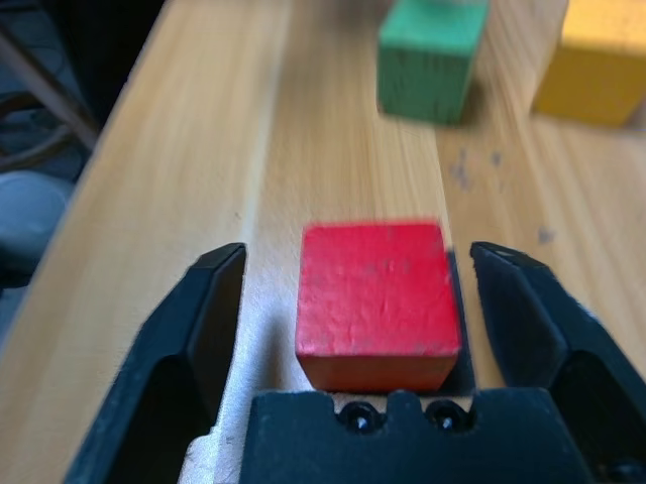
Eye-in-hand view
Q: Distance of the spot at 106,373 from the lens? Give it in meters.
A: ~0.135 m
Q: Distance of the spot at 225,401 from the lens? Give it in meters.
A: ~0.127 m
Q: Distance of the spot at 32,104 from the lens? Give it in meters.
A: ~1.299 m
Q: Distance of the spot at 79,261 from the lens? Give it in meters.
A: ~0.163 m
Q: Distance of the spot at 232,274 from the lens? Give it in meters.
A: ~0.109 m
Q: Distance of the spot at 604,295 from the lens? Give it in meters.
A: ~0.136 m
